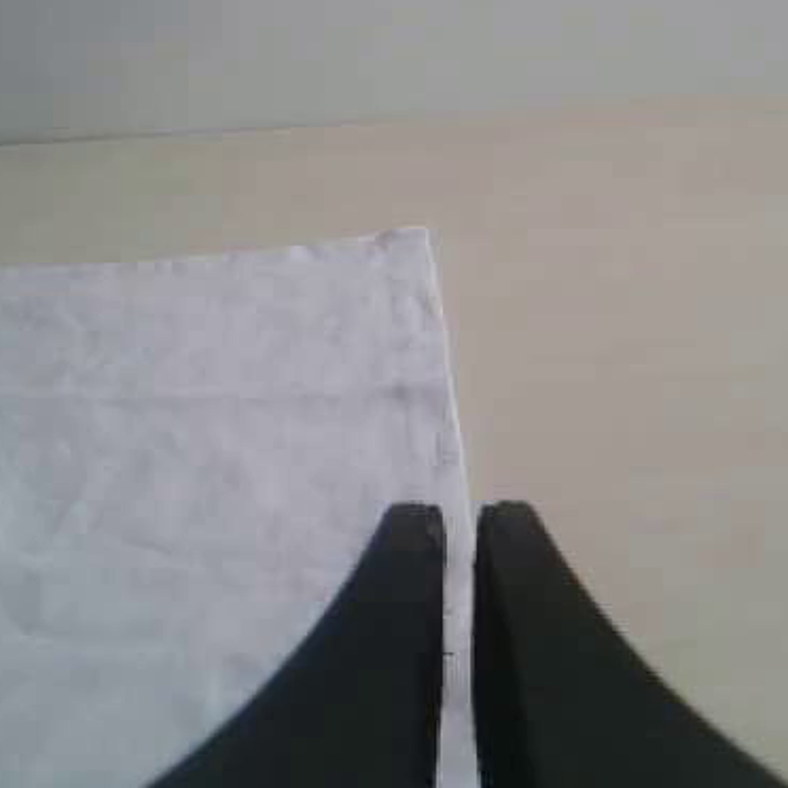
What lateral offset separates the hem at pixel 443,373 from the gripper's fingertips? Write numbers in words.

Left two millimetres.

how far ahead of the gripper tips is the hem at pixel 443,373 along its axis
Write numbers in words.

Three hundred two millimetres.

